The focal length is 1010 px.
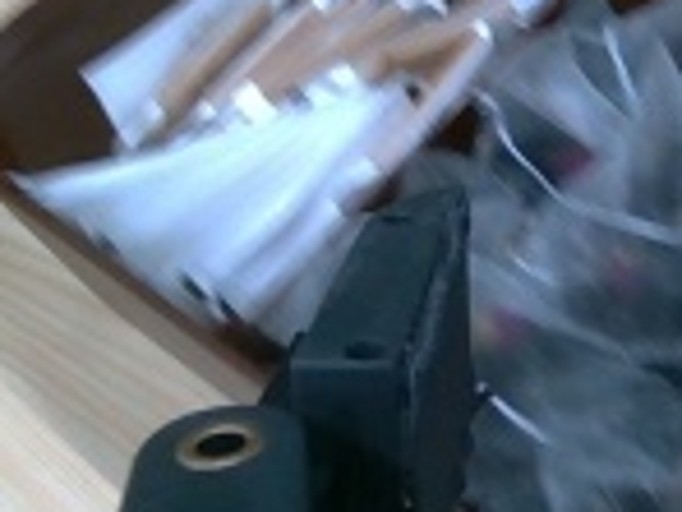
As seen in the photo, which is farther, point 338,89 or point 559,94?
point 338,89

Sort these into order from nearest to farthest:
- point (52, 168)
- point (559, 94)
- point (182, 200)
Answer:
point (559, 94) < point (182, 200) < point (52, 168)

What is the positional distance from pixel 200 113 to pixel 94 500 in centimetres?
10.2

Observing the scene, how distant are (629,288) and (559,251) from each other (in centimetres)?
1.8

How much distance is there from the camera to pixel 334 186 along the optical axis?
0.739 ft

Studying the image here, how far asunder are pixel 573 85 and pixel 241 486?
164mm

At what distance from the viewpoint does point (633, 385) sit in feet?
0.577

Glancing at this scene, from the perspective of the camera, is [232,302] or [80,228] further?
[80,228]

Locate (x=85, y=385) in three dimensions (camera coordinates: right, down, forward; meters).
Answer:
(-0.065, 0.034, 0.291)

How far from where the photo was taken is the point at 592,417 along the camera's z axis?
173 mm

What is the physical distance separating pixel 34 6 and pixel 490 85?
13.2 cm

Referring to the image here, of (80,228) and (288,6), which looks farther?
(288,6)

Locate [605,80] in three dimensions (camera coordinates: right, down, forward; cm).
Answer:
(5.8, -3.8, 21.2)

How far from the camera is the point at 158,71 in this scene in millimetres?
292

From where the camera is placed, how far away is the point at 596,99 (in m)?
0.211

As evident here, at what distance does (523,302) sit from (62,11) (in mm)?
163

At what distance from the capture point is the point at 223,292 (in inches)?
8.70

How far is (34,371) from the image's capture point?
0.988ft

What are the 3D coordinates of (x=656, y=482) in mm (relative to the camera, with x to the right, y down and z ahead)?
(53, 38, 163)

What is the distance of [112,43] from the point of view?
0.974 feet

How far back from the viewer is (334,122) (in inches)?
9.27

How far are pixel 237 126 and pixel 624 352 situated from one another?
112 millimetres

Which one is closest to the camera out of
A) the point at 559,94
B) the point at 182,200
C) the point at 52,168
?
the point at 559,94
